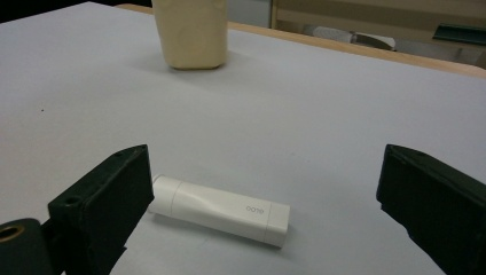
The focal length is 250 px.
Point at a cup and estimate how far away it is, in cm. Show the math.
Position in the image: (191, 34)
Endpoints: (158, 34), (226, 34)
Span in the image = 226 − 158 = 68 px
Real span ≈ 7.9 cm
Distance = focal length × real span ÷ span in the image = 250 × 7.9 ÷ 68 = 29.0 cm
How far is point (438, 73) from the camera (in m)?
0.31
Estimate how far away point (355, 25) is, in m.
1.27
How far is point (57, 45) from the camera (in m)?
0.40
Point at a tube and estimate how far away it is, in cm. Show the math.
Position in the image: (221, 210)
Endpoints: (214, 228), (223, 191)
Span in the image = √((223 − 214)² + (228 − 191)²) = 38 px
Real span ≈ 2.3 cm
Distance = focal length × real span ÷ span in the image = 250 × 2.3 ÷ 38 = 15.1 cm
